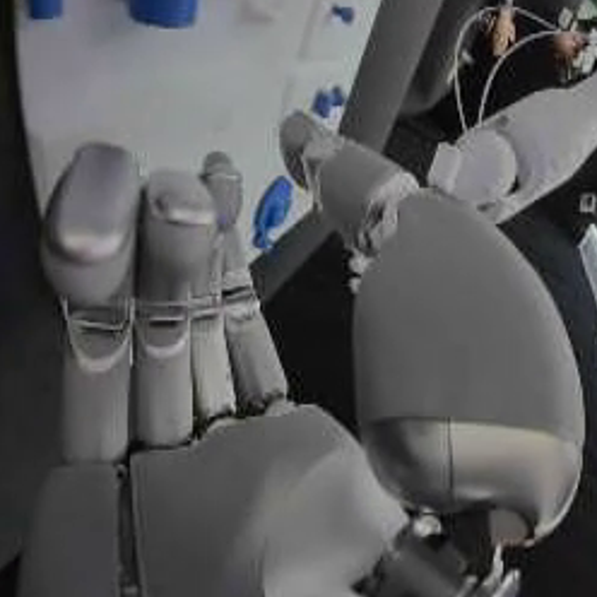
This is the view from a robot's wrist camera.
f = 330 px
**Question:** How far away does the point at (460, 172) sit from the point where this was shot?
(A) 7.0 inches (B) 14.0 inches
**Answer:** B

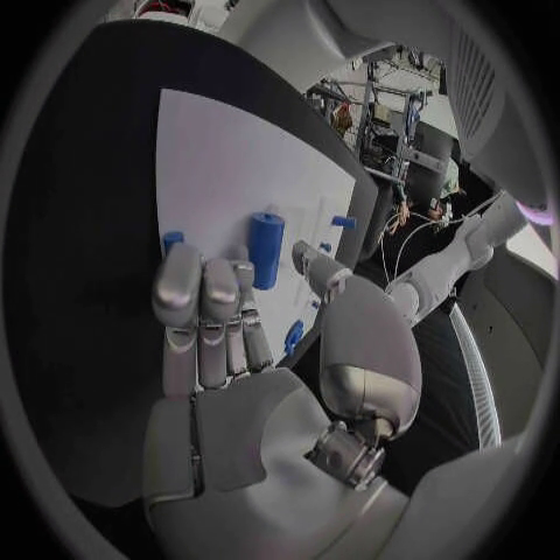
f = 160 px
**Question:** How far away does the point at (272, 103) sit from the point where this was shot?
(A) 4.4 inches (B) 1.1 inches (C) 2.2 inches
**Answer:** A

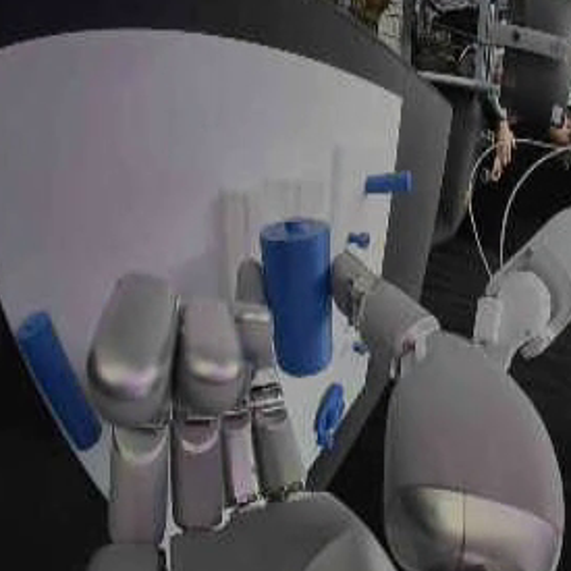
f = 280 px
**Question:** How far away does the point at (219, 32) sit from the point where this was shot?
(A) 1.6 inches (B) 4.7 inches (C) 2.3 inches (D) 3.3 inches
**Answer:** B

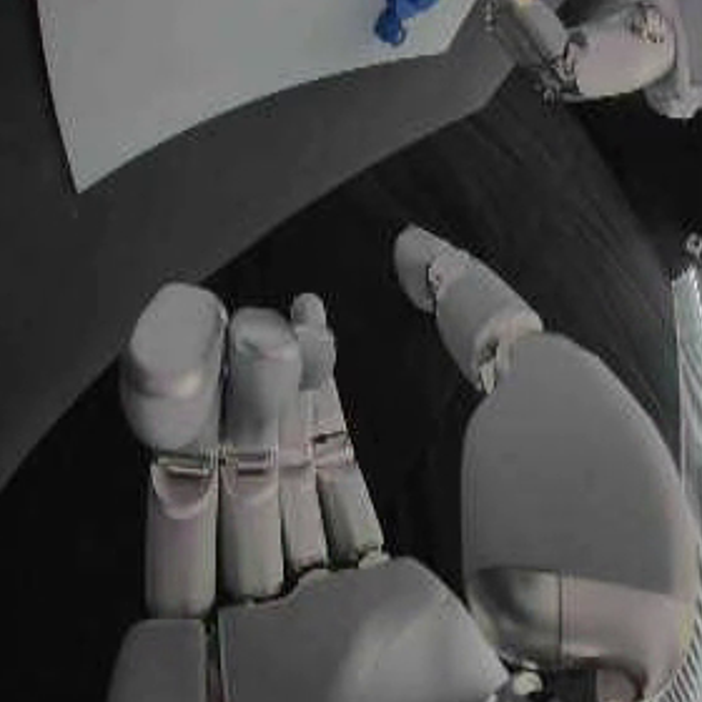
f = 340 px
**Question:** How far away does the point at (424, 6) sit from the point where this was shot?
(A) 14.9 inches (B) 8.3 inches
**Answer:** B

